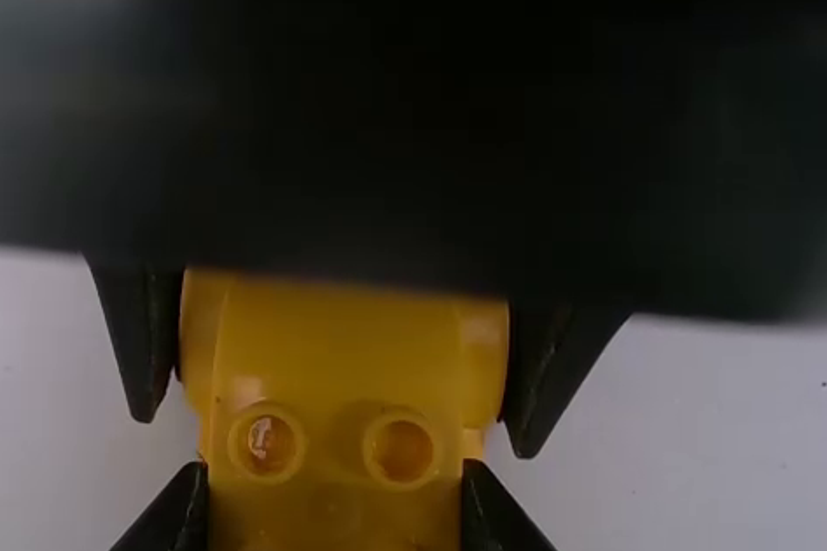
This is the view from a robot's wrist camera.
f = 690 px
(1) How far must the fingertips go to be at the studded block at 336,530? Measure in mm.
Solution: 15 millimetres
